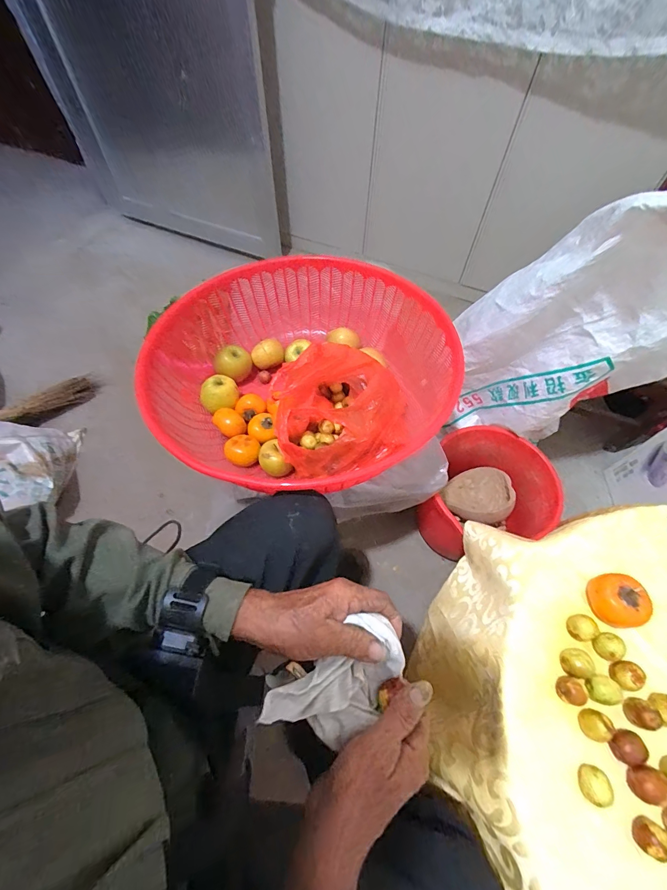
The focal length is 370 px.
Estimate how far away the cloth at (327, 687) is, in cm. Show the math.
Endpoints: (258, 723), (392, 625)
Physical span ≈ 14.5 cm
Span in pixels = √((392 - 258)² + (723 - 625)²) = 166 px
Depth = focal length × physical span / span in pixels = 370 × 14.5 / 166 = 32.3 cm
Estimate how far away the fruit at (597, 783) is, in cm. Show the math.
Endpoints: (585, 764), (604, 808)
Physical span ≈ 4.8 cm
Span in pixels = √((604 - 585)² + (808 - 764)²) = 48 px
Depth = focal length × physical span / span in pixels = 370 × 4.8 / 48 = 37.0 cm
